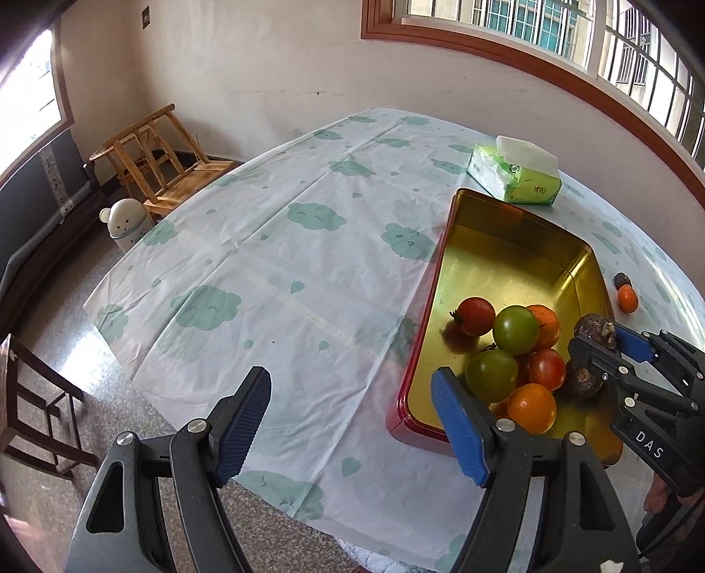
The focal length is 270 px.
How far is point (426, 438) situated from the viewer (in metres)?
0.12

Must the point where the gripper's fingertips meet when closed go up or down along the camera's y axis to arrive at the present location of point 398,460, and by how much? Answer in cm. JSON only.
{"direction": "down", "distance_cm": 6.6}

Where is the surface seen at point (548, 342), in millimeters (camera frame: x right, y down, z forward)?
(154, 33, 168)

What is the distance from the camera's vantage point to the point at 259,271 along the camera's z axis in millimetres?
234

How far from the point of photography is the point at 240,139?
124.9 centimetres

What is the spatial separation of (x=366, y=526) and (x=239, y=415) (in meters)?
0.12

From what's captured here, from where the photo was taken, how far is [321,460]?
0.480 feet

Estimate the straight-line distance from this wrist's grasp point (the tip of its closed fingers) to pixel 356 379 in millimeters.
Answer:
53

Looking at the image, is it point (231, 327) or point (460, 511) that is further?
point (231, 327)

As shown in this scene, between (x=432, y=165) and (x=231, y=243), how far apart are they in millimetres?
320

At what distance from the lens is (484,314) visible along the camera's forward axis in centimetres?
18.2

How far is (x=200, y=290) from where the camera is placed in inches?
8.65

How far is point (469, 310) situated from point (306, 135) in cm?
44.0

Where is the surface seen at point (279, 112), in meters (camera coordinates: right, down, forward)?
(-0.332, -0.869, 1.012)

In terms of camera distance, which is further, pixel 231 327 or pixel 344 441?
pixel 231 327

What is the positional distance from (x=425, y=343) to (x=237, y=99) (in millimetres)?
1520

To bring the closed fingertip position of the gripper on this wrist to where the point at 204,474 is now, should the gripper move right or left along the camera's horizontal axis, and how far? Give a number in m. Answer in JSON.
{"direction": "left", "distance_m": 0.037}

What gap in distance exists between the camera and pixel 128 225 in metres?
0.90

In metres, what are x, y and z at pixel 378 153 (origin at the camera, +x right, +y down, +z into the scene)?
(0.045, -0.235, 0.390)

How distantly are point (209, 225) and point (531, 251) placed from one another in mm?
372

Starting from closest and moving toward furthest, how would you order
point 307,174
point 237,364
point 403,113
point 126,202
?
point 237,364, point 307,174, point 403,113, point 126,202

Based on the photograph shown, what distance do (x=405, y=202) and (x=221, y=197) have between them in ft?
0.77

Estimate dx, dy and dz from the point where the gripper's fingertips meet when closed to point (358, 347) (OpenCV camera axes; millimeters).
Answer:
(6, 0, 63)

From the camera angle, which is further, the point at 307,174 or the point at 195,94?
the point at 195,94

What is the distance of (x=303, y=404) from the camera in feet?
0.55

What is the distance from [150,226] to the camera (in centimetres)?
100.1

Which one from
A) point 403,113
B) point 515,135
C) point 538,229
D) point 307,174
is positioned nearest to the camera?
point 538,229
